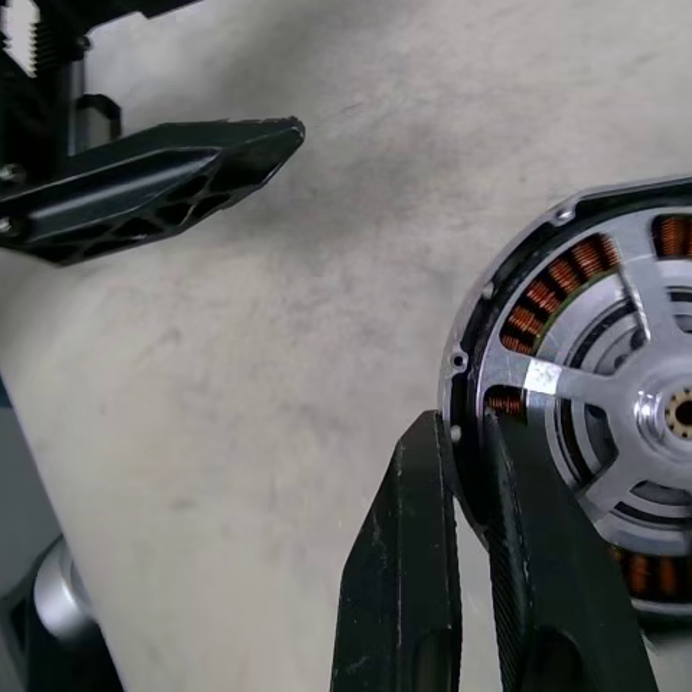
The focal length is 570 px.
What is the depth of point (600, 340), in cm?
9.6
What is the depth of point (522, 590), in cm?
6.4
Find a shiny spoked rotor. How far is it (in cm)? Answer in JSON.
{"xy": [668, 330], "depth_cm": 9.1}
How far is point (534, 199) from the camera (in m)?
0.181
